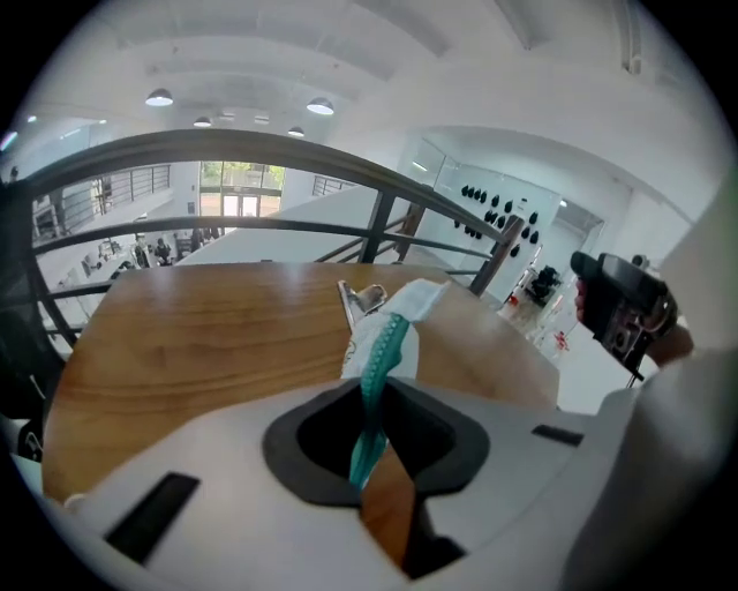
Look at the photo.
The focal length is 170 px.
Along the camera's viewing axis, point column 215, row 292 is 0.26 meters out.
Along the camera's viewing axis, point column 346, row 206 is 2.08 meters out.
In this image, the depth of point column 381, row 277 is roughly 0.50 meters.
